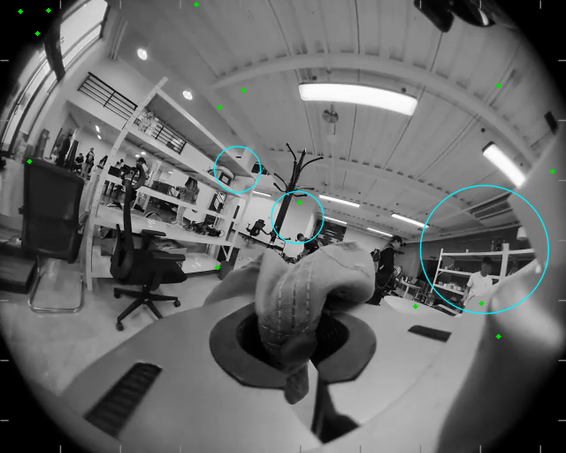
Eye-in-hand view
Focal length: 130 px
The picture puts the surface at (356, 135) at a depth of 5.5 feet.
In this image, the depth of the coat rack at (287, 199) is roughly 3.0 feet.
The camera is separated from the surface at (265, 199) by 18.3 feet.
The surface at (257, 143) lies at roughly 8.4 feet from the camera.
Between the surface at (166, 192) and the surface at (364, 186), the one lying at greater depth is the surface at (166, 192).
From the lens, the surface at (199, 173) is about 4.5 feet away.
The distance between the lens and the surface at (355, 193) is 11.4 feet.
